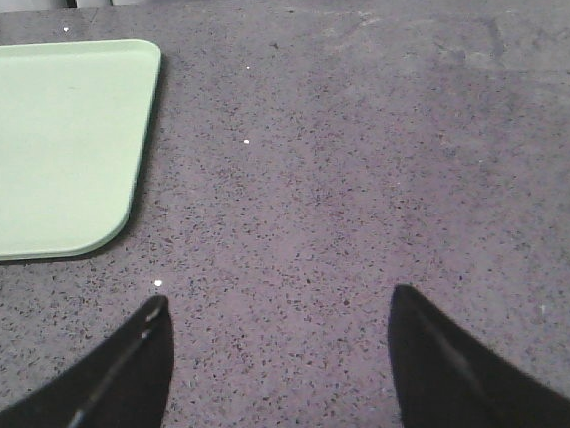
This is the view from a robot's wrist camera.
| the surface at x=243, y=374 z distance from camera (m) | 0.269 |
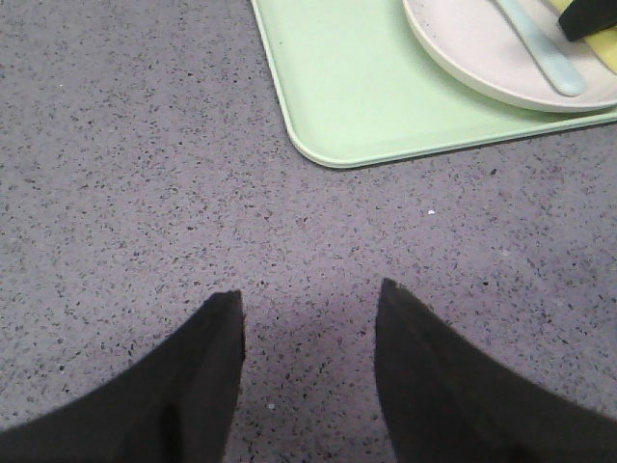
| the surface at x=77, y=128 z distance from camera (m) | 0.300 |
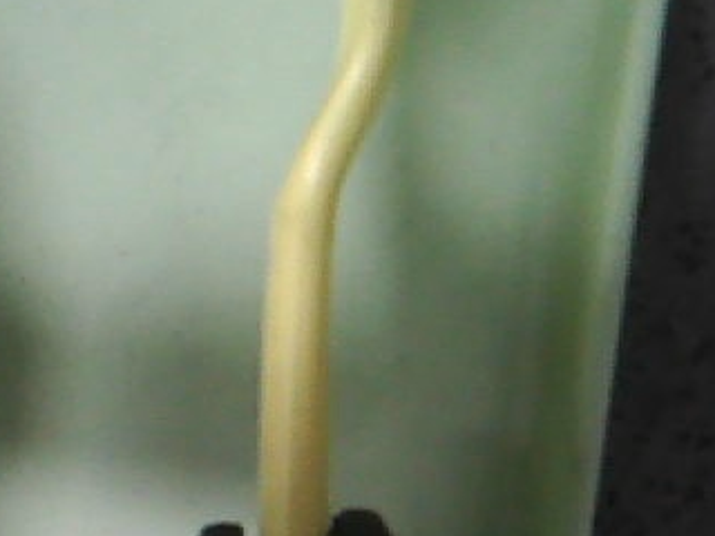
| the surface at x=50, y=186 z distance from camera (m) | 0.135 |
